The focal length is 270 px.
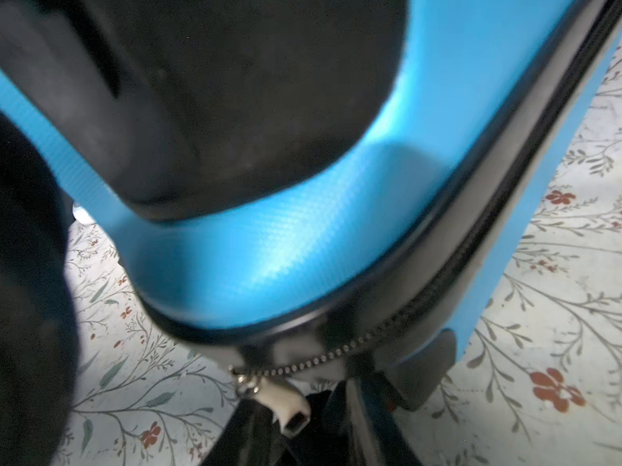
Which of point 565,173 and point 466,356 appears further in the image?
point 565,173

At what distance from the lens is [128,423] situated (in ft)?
0.702

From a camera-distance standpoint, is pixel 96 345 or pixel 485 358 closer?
pixel 485 358

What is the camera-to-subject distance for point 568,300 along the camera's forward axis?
151mm

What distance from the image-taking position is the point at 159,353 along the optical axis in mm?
246

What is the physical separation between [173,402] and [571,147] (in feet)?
1.206

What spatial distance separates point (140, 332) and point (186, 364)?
0.082 metres

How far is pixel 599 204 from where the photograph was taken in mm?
177

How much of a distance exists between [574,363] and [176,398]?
0.257 metres

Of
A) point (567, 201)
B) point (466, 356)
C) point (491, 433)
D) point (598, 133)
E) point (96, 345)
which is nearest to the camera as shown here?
point (491, 433)

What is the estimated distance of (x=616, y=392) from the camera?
0.407 ft

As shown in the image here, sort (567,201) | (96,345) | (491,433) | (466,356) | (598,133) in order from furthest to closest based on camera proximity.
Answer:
(96,345) > (598,133) > (567,201) > (466,356) > (491,433)

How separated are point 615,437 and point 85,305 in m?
0.480

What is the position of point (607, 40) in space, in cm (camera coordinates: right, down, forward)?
(10.1, -6.1, 8.8)

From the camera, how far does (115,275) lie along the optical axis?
1.187 ft

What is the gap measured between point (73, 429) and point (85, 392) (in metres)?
0.027

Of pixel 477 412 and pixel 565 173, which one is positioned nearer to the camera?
pixel 477 412

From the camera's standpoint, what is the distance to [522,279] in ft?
0.549

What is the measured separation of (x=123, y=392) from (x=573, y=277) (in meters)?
0.344

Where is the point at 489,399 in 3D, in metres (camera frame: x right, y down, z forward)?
(0.093, 0.081, 0.139)

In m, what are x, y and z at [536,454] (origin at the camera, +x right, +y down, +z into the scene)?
(0.102, 0.094, 0.122)

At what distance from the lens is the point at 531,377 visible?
13.8 centimetres

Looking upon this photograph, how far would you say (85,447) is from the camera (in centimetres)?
21.5
